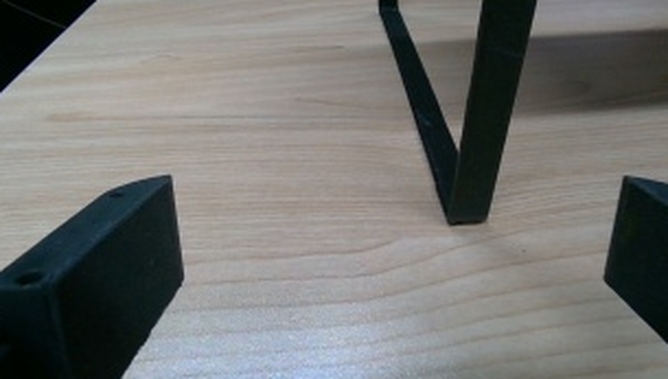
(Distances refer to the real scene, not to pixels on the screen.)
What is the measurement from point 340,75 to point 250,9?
0.143 meters

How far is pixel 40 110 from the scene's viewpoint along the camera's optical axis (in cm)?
28.7

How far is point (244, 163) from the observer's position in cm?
23.5

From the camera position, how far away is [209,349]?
0.161 metres

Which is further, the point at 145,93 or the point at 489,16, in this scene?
the point at 145,93

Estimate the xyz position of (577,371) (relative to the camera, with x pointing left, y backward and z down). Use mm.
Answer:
(-75, -146, 56)

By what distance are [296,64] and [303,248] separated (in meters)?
0.161

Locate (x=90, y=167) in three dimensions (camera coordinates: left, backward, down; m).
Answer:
(0.122, -0.240, -0.011)

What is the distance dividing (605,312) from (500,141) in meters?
0.068

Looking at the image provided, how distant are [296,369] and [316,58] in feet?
0.720

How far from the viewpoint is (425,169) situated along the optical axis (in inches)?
8.81

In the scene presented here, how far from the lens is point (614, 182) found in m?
0.208

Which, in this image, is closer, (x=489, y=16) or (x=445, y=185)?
(x=489, y=16)

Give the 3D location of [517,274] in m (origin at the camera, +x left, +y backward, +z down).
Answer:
(-0.068, -0.174, 0.031)

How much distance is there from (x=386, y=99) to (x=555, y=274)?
13.9 cm

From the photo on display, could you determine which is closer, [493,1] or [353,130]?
[493,1]

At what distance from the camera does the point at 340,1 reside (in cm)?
39.8

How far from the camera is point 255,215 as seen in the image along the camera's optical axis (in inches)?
8.16

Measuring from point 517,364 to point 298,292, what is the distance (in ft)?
0.253

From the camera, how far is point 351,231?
19.6 cm

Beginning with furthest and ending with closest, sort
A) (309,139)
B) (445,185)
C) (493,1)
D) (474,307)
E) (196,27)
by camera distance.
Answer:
(196,27)
(309,139)
(445,185)
(474,307)
(493,1)

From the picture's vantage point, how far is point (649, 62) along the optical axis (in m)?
0.290

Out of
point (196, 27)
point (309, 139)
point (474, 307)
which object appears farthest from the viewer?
point (196, 27)
